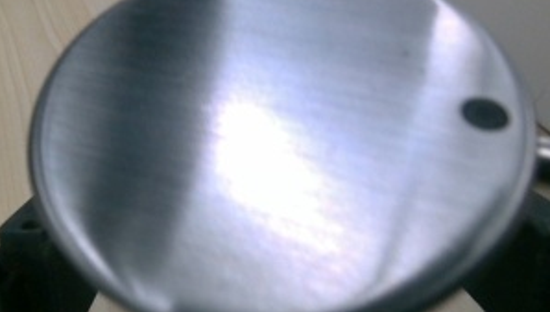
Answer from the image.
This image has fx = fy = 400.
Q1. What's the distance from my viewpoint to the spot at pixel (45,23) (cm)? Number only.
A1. 22.0

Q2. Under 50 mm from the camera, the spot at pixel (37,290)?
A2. no

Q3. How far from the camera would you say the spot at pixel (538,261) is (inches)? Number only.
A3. 3.2

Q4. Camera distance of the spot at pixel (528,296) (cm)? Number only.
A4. 8.5

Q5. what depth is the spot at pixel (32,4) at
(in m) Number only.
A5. 0.230

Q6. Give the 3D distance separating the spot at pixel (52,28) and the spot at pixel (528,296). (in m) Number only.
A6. 0.243

